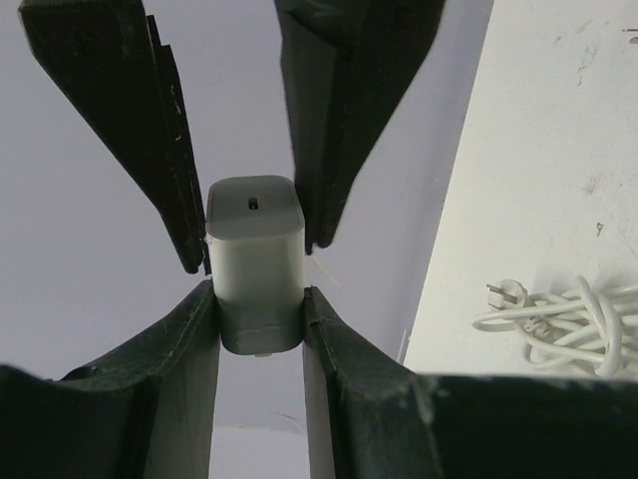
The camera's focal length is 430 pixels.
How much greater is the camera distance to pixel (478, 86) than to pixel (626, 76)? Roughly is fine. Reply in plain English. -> Around 23 cm, I think.
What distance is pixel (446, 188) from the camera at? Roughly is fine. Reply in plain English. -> About 68 cm from the camera.
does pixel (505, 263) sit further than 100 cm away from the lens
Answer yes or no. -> No.
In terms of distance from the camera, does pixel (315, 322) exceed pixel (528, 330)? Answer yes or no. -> No.
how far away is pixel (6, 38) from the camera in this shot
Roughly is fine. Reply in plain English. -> 53 cm, roughly.
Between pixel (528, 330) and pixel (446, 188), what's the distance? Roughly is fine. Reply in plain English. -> Around 33 cm, point to point.
